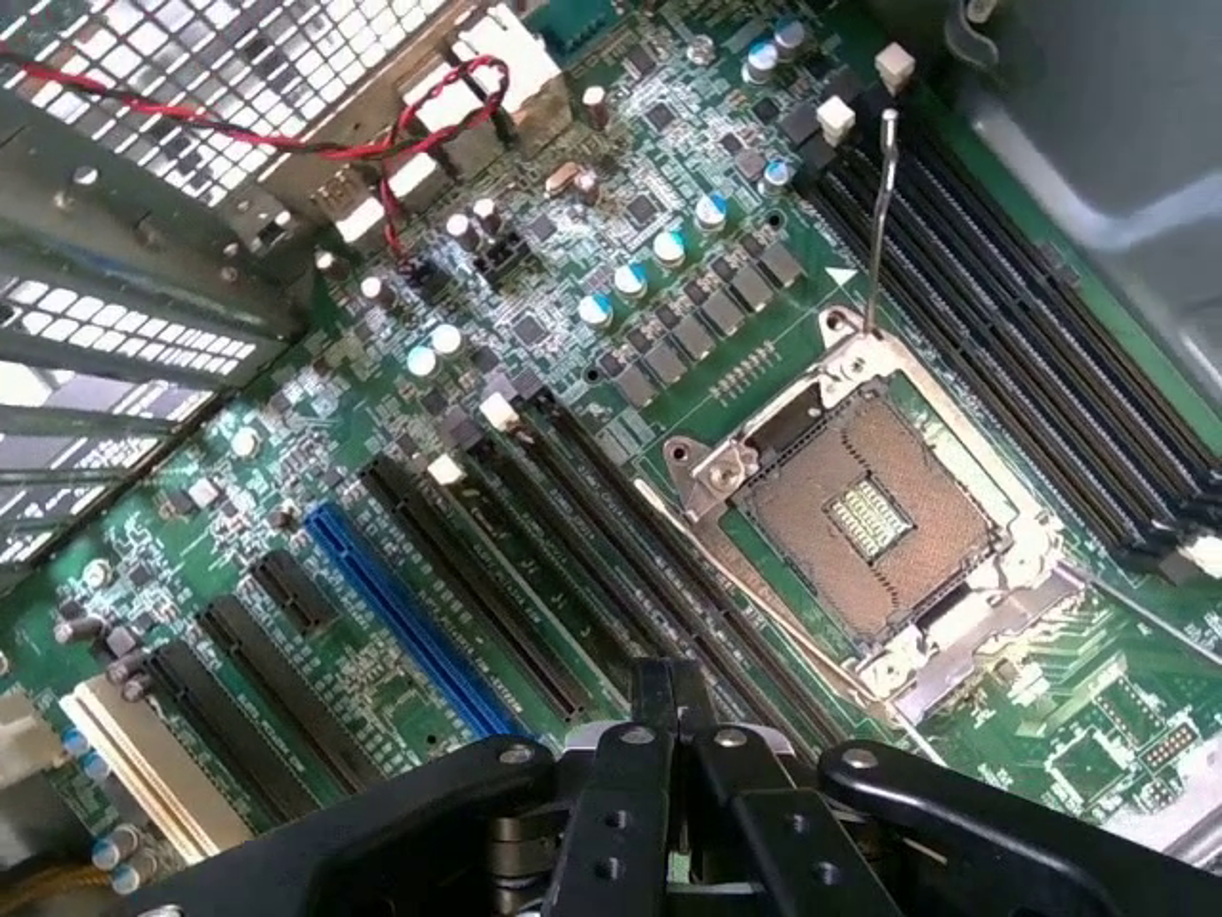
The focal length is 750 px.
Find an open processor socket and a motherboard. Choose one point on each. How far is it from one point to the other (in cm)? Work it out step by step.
Open processor socket: pixel (883, 526), depth ≈ 20.7 cm
Motherboard: pixel (631, 344), depth ≈ 21.1 cm
Difference across the image ≈ 8.6 cm
Depth difference = 21.1 - 20.7 = 0.4 cm
Distance = √(difference across the image² + depth difference²) = √(8.6² + 0.4²) = 8.6 cm
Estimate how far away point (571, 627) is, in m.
0.21
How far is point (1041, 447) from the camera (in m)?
0.20
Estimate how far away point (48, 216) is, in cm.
13.0
